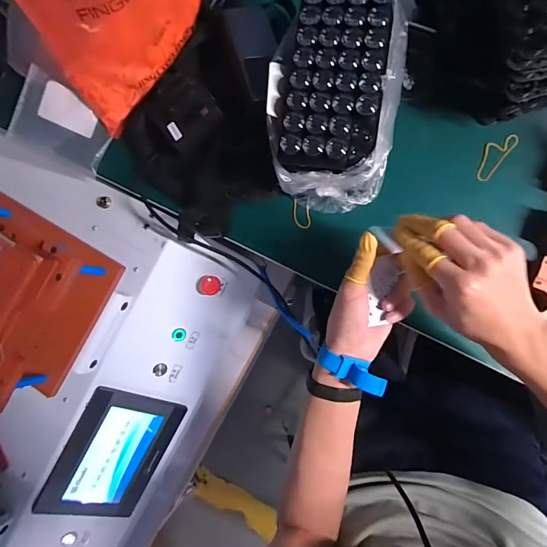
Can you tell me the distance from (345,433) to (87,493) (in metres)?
0.404

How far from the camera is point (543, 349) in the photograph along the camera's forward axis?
0.319 meters

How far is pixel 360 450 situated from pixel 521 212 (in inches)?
15.14

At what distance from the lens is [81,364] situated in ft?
1.644

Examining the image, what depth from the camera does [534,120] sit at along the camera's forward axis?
1.474 ft

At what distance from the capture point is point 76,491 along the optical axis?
21.27 inches

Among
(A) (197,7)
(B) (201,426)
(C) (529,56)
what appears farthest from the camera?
(B) (201,426)

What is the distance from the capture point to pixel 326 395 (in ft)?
1.306

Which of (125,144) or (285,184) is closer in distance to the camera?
(285,184)

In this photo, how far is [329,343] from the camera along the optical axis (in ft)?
1.259

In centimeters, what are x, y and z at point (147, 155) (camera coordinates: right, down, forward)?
(-16.9, -15.8, 50.4)

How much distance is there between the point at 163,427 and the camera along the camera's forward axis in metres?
0.580

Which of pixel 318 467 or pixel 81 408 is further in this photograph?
pixel 81 408

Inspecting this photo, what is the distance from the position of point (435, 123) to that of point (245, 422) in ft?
3.002

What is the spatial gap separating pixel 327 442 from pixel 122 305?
12.45 inches

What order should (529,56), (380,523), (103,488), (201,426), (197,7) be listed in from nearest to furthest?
(529,56) < (380,523) < (197,7) < (103,488) < (201,426)

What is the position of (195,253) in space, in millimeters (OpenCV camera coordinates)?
(-113, -29, 546)

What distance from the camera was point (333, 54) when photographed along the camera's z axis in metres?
0.389

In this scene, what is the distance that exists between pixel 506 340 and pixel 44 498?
1.989 feet

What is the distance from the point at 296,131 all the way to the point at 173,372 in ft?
1.294

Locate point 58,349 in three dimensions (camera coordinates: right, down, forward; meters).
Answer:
(-0.261, 0.092, 0.456)

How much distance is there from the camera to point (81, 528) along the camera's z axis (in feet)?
1.860

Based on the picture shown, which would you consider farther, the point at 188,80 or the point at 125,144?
the point at 125,144
